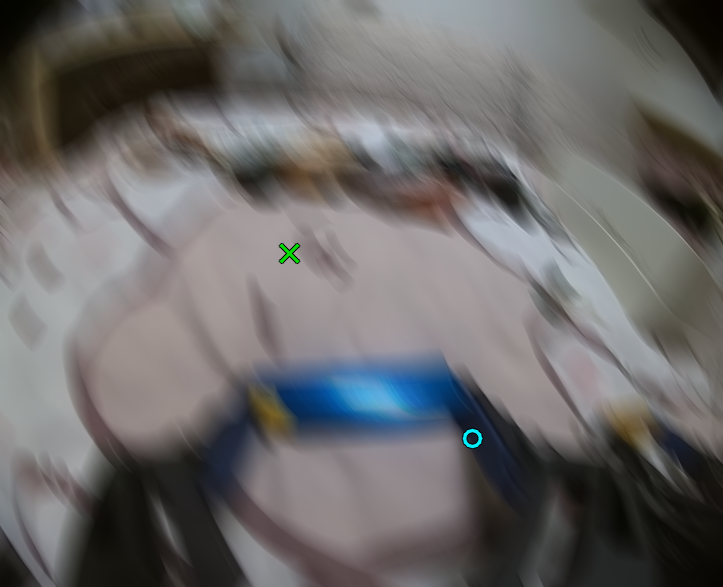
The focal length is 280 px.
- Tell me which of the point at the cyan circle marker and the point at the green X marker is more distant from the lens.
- The point at the green X marker
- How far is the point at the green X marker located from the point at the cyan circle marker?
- Approximately 13.9 cm
